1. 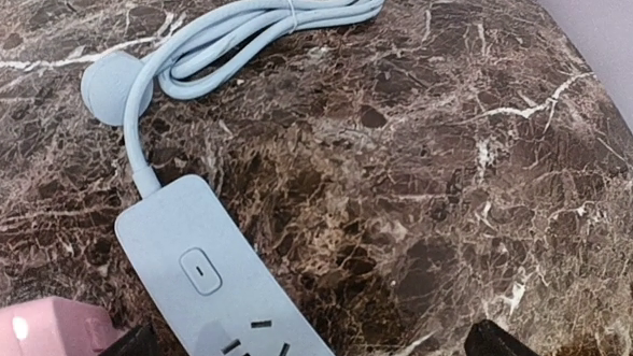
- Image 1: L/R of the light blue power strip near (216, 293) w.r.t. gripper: left
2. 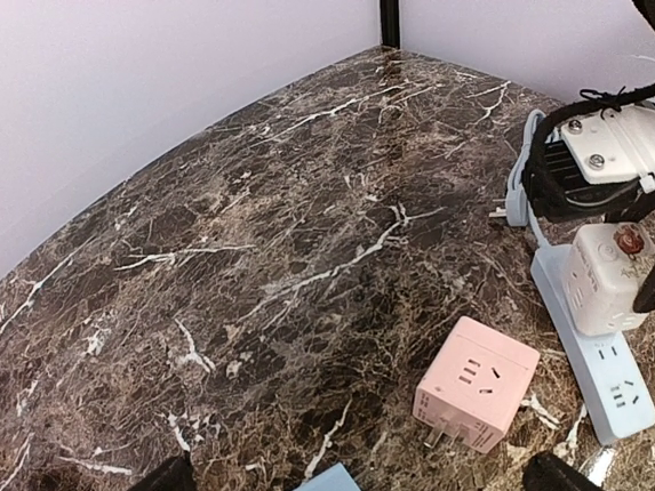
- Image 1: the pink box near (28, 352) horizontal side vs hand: left
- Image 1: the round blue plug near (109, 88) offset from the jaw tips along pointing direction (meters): 0.09
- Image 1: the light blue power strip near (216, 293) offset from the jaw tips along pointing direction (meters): 0.03
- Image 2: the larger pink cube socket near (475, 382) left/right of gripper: right
